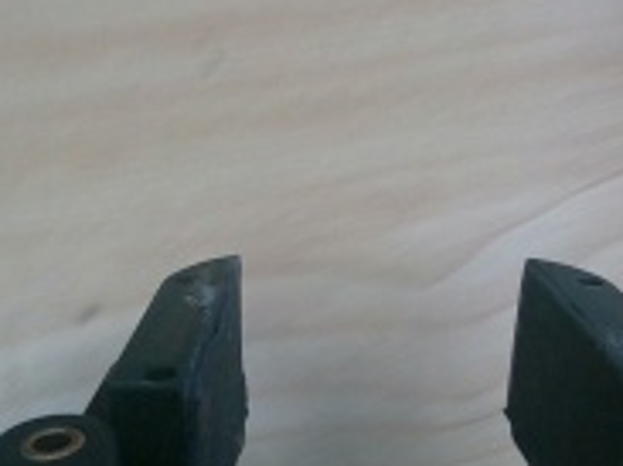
Checking: how far is the surface at <226, 107> from my camera right now? [millimetres]
=> 170 mm
What depth would a depth sensor at the camera report for the surface at <158, 161>? [millimetres]
=> 161 mm
Calculate the distance from the surface at <5, 110> to the surface at <417, 195>. [millimetres]
=> 92 mm
Of the surface at <56, 45> and the surface at <437, 250>, which sits deeper in the scene?
=> The surface at <56, 45>
What's the distance to the surface at <114, 103> from the camera position? [millimetres]
=> 168 mm
